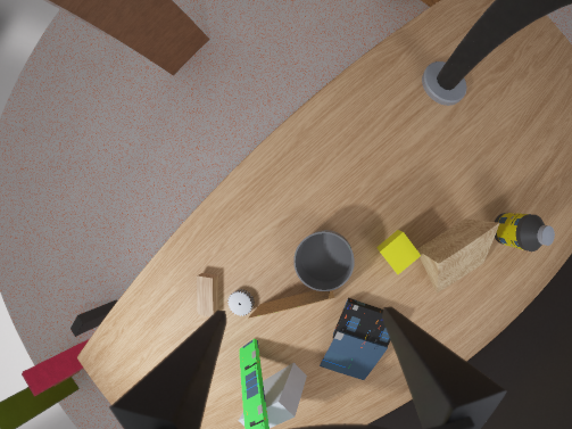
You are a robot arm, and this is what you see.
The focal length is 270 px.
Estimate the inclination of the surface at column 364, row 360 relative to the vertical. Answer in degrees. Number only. 73
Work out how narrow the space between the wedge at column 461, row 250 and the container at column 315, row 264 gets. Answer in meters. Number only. 0.118
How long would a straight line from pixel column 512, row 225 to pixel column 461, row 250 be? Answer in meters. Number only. 0.145
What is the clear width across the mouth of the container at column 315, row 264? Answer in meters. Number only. 0.095
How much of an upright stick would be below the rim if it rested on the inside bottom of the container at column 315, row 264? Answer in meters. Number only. 0.048
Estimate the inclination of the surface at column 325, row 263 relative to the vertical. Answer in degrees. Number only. 90
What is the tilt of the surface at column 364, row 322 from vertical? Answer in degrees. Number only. 90
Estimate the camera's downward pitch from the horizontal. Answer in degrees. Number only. 77
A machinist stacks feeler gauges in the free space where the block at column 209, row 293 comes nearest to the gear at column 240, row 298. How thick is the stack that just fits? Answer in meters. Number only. 0.029
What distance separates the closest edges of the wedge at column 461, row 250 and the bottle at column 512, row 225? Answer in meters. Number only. 0.044
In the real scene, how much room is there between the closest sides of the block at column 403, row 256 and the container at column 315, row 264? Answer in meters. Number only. 0.044
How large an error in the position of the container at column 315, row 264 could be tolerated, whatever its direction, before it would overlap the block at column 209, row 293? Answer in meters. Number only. 0.173
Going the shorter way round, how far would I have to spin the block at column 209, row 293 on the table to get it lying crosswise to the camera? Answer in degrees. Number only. 87
